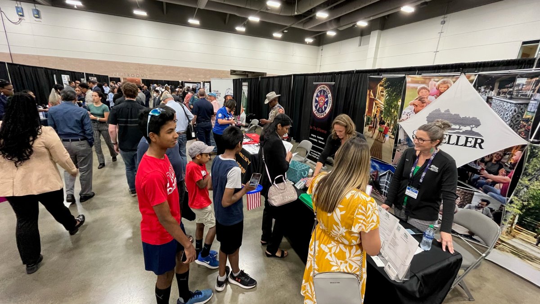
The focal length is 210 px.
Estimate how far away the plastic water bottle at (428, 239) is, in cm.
154.5
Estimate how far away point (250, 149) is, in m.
3.873
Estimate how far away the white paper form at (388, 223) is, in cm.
138.3
